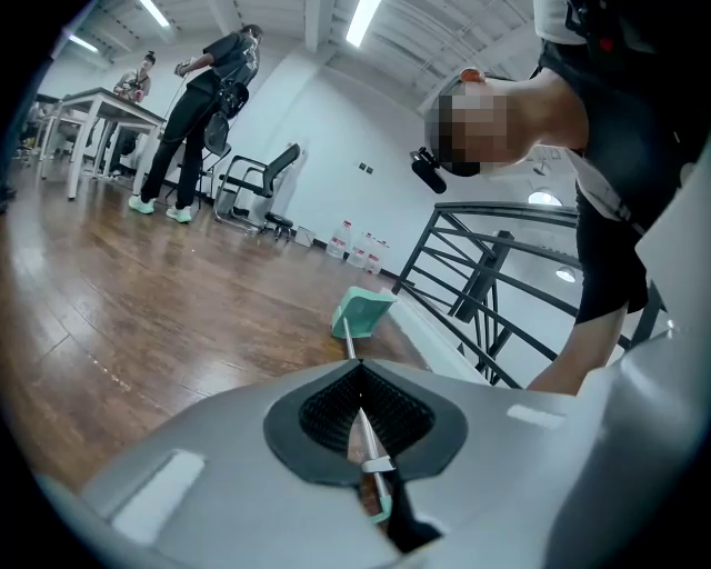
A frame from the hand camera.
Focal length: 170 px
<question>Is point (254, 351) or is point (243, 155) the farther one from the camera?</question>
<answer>point (243, 155)</answer>
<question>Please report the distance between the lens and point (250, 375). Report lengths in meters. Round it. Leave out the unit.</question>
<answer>0.3</answer>
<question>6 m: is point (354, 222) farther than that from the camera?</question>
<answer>nope</answer>
